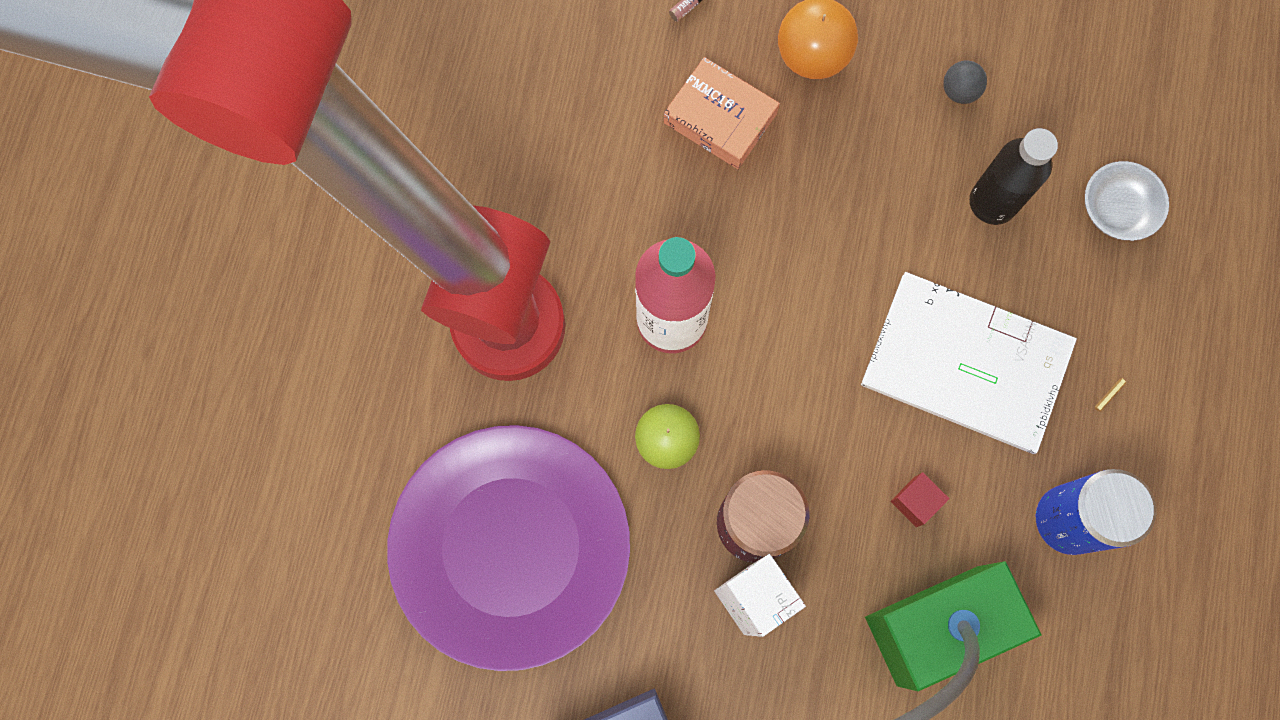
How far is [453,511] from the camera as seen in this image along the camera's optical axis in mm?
1119

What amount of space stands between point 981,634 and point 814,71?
56.0 centimetres

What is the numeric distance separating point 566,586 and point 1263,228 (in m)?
0.776

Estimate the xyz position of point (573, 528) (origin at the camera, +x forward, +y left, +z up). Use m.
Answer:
(1.115, 0.063, -0.159)

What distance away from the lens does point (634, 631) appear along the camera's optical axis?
3.602ft

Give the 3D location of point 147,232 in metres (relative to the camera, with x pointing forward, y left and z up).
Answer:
(1.187, 0.495, 0.128)

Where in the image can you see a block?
(919,500)

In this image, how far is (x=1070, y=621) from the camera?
109.7cm

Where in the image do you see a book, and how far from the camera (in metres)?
(969, 363), 1.140 metres

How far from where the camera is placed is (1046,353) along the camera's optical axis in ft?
3.747

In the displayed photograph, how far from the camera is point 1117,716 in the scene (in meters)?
1.078

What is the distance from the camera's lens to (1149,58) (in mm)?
1222

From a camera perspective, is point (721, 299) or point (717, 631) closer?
point (717, 631)

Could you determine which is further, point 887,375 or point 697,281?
point 887,375

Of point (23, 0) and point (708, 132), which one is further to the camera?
point (708, 132)

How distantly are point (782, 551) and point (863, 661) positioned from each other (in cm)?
16.6

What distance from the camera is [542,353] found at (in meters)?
1.121

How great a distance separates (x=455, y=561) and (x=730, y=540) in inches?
10.47

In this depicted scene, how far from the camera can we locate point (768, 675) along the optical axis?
108.8 centimetres
